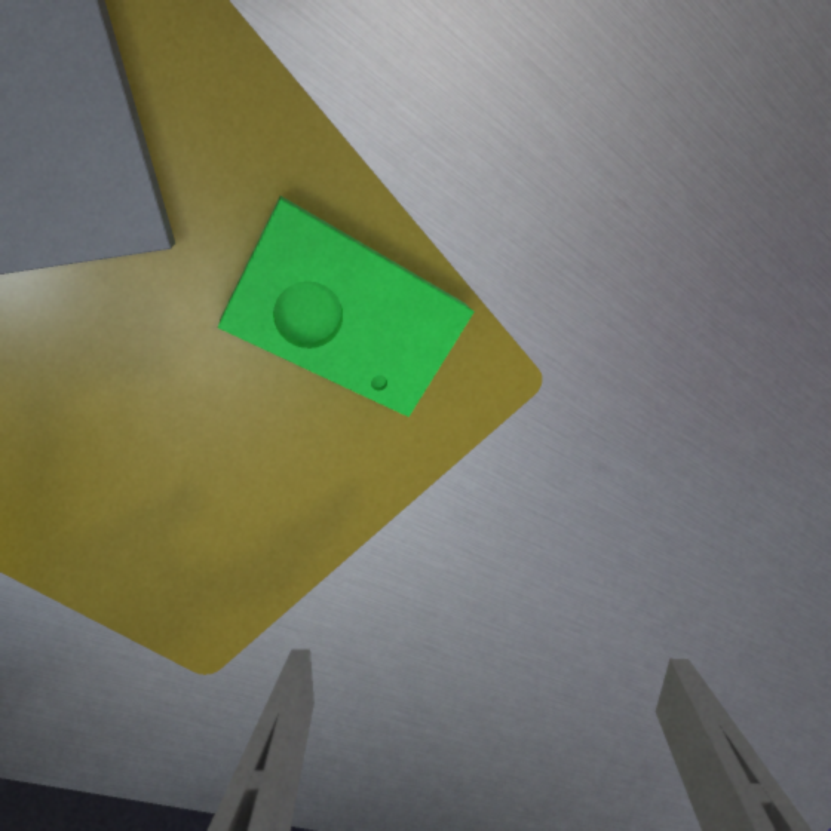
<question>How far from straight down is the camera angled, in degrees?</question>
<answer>28</answer>
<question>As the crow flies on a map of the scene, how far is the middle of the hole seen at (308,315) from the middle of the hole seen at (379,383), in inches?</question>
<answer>1.7</answer>
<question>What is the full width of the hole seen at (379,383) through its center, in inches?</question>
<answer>0.3</answer>
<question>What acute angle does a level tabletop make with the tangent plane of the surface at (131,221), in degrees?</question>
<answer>0</answer>
